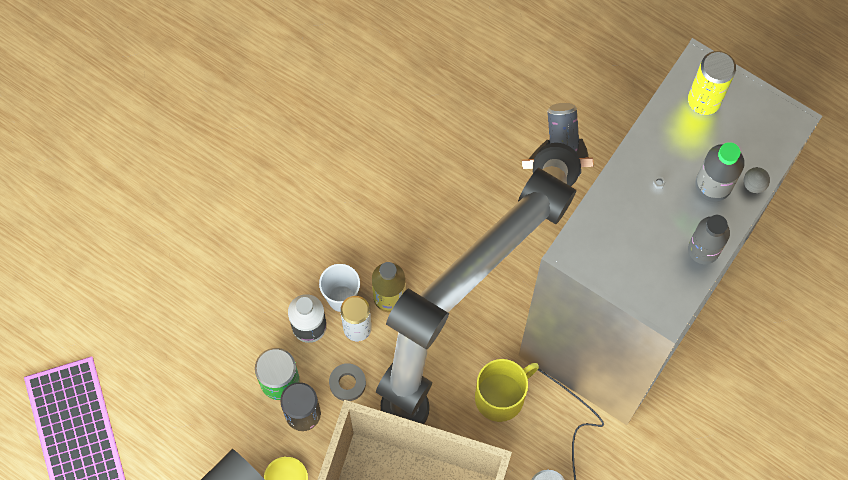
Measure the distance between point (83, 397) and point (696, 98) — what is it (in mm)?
1268

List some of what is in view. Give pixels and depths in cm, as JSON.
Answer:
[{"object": "bottle", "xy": [307, 318], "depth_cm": 305.5}]

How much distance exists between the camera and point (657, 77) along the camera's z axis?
3.332 metres

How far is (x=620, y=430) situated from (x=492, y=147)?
601mm

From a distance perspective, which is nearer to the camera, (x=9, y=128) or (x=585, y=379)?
(x=585, y=379)

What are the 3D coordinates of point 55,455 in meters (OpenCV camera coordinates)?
(-0.670, 0.392, 3.086)

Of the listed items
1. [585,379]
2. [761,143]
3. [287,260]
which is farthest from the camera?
[287,260]

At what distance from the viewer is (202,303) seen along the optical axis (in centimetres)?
318.9

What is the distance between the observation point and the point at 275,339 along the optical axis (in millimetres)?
3168

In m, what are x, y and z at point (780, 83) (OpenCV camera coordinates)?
(0.700, -0.307, 3.329)

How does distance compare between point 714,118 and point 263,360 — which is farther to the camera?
point 263,360

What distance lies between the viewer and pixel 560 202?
281.4 centimetres

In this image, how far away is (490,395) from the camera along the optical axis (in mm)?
3133

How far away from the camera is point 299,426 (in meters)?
3.069

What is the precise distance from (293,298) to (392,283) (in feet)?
0.787

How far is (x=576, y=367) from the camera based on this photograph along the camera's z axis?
9.802 feet

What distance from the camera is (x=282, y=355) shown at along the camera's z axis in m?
3.046

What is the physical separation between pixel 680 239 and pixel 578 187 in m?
0.689
